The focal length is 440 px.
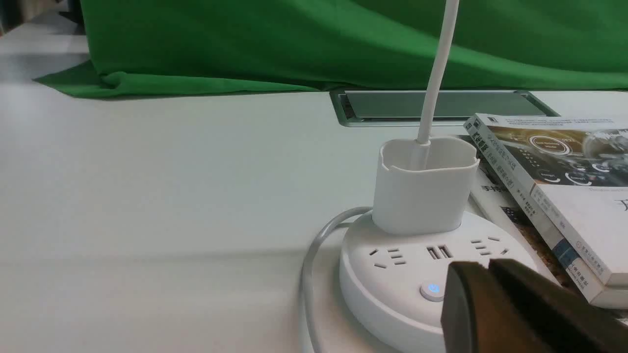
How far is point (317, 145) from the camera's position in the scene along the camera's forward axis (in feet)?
1.69

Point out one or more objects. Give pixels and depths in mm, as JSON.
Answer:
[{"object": "blue-lit button", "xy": [431, 290], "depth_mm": 276}]

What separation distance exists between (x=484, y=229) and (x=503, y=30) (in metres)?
0.41

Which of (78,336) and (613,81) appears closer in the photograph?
(78,336)

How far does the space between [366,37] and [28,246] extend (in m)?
0.47

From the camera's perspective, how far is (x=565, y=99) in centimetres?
64.4

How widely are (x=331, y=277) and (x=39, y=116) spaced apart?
1.492 feet

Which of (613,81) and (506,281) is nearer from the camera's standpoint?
(506,281)

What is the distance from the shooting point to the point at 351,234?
328 mm

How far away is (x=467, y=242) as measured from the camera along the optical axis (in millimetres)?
321

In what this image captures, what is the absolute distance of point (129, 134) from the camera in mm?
527

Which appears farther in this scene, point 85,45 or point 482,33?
point 85,45

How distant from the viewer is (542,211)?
1.190ft

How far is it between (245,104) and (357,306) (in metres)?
0.39

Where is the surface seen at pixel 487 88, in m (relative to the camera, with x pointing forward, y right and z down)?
(0.665, 0.256, -0.139)

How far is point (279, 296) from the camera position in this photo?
1.043 feet

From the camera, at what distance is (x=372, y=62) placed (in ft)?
2.08

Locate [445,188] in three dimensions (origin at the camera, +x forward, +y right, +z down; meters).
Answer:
(0.306, 0.089, 0.004)
